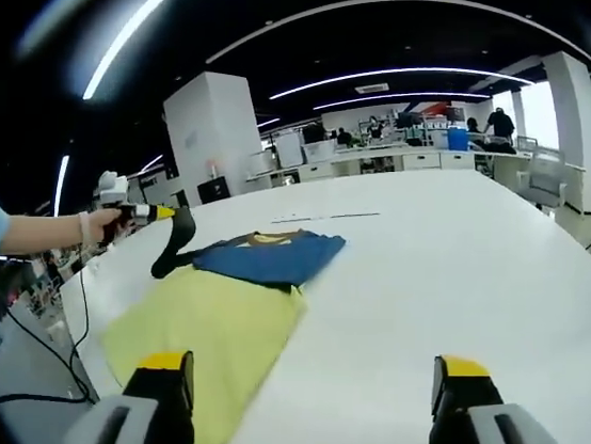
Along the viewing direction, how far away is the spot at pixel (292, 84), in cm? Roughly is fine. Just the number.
418
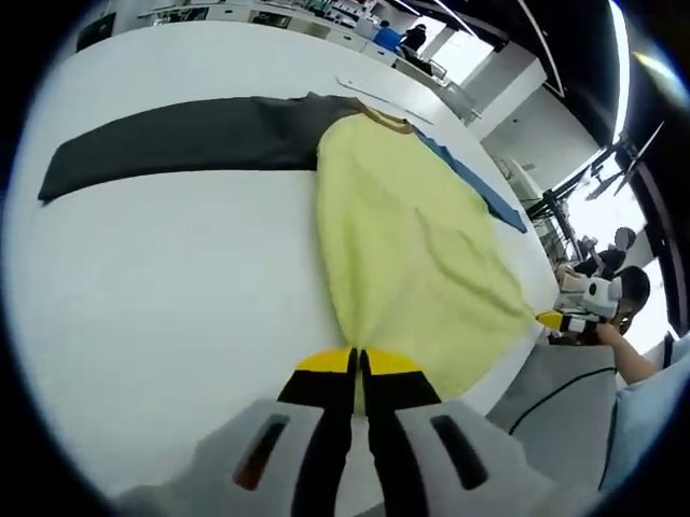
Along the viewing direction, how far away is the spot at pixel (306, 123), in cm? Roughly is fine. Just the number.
23
